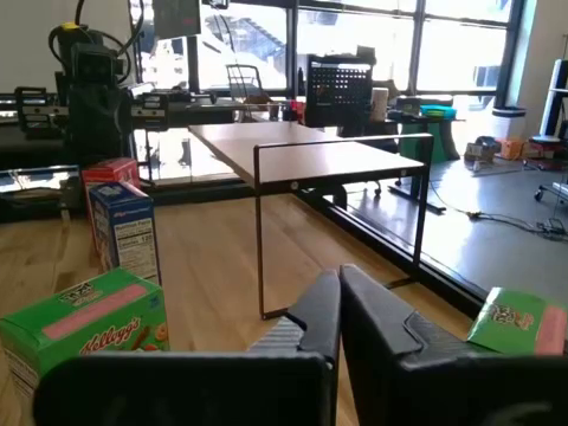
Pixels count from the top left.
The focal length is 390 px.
if the hand moves 400 mm straight ahead, does it still fall short of the blue box @ 122,205
Return JSON.
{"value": false}
The blue box @ 122,205 sits on which side of the fingers, left or right? Return JSON.
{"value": "left"}
